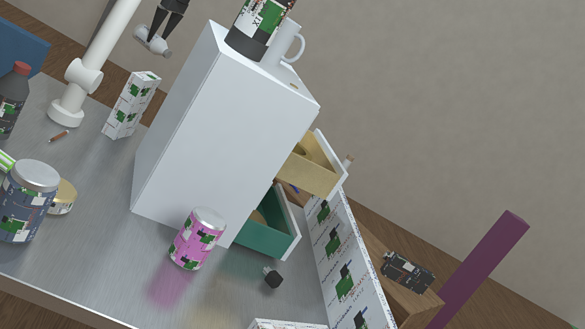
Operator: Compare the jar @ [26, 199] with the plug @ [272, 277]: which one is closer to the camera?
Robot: The jar
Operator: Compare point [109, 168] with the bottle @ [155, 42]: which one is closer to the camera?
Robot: Point [109, 168]
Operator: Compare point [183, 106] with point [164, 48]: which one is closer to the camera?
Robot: Point [183, 106]
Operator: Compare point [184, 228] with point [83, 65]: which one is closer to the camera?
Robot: Point [184, 228]
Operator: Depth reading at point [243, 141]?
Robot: Approximately 1084 mm
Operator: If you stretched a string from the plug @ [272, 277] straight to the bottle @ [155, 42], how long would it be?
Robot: Approximately 917 mm
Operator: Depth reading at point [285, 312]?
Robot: Approximately 1107 mm
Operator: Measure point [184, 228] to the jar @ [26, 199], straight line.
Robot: Approximately 304 mm
